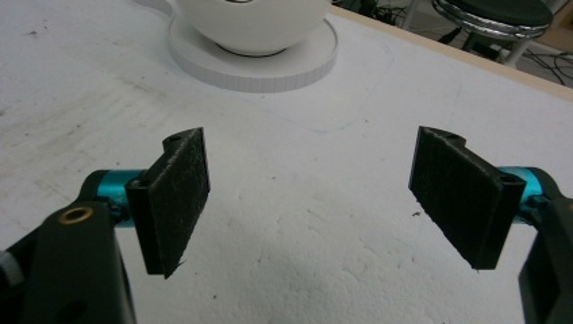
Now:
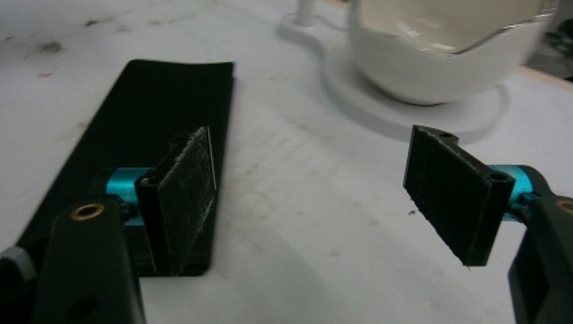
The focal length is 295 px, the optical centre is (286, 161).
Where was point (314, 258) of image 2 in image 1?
hidden
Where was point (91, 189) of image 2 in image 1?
on the gripper
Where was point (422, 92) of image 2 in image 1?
[242, 42]
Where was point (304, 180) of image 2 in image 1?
[129, 134]
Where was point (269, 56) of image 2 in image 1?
[117, 21]
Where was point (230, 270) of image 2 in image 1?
[32, 222]
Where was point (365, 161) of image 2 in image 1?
[195, 111]
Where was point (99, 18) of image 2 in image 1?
out of view
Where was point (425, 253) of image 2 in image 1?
[232, 182]
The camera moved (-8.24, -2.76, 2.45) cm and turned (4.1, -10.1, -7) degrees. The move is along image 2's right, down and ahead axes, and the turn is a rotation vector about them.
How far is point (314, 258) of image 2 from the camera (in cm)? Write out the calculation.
Match in image 1: hidden, so can't triangulate
Depth by eye ≈ 16.1 cm
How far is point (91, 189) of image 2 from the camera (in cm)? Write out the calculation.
Match in image 1: it moves with the camera, so can't triangulate
Depth by eye ≈ 8.1 cm
